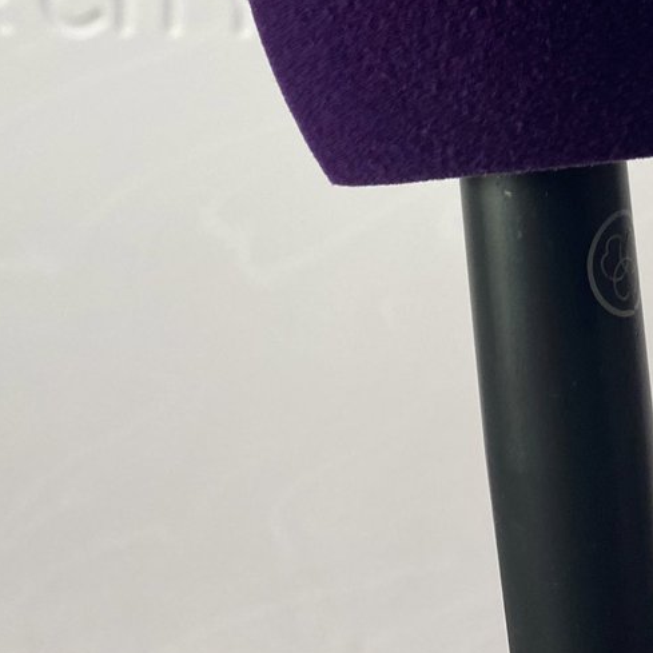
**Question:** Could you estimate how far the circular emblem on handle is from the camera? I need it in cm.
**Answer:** about 36.7 centimetres

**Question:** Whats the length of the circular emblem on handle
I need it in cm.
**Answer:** about 1.5 centimetres

